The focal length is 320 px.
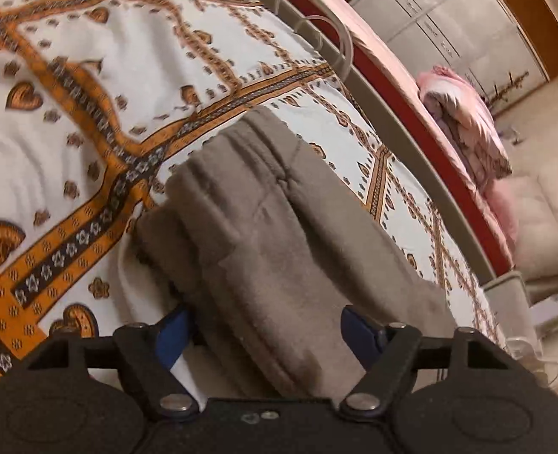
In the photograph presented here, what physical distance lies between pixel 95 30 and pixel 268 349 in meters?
0.276

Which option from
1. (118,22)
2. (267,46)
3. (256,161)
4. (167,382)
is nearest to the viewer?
(167,382)

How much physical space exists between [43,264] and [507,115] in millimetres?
4184

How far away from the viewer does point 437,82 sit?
4.313 ft

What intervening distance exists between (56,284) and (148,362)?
0.090 m

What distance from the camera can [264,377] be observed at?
0.143 metres

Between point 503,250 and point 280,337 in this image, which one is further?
point 503,250

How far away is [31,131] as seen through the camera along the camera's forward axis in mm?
136

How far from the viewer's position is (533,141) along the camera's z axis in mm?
2237

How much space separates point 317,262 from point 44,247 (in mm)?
164

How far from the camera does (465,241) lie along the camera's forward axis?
1207 mm

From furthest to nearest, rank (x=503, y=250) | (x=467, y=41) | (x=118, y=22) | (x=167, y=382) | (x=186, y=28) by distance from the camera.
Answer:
(x=467, y=41)
(x=503, y=250)
(x=186, y=28)
(x=118, y=22)
(x=167, y=382)

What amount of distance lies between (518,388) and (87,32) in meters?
0.324

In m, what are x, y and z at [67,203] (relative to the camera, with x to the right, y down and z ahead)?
(-0.113, -0.013, 0.143)

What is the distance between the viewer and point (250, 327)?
0.135 meters

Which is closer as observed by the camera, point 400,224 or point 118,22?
point 118,22

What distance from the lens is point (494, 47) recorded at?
101.32 inches

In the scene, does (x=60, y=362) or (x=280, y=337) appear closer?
(x=60, y=362)

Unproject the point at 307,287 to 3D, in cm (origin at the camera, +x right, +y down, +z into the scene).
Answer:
(1.7, 3.7, 19.1)

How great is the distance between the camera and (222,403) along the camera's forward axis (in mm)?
59

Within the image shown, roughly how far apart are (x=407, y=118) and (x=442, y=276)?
79.5cm

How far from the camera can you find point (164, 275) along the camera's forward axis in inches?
6.14

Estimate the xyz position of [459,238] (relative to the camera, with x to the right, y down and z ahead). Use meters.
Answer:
(0.770, 0.042, 1.203)
